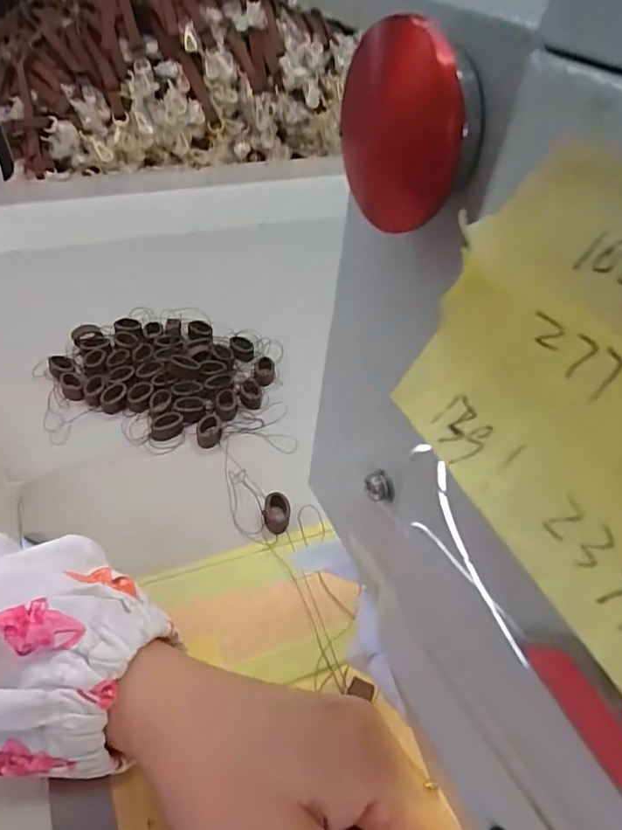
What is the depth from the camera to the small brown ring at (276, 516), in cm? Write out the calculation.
Edge pixels: (276, 491), (276, 535)
True span parallel to the image plane ≈ 2.4 cm
Span in the image = 535 − 491 = 44 px
Focal length ≈ 580 px
Distance from the camera = focal length × true span / span in the image = 580 × 2.4 / 44 = 31.6 cm
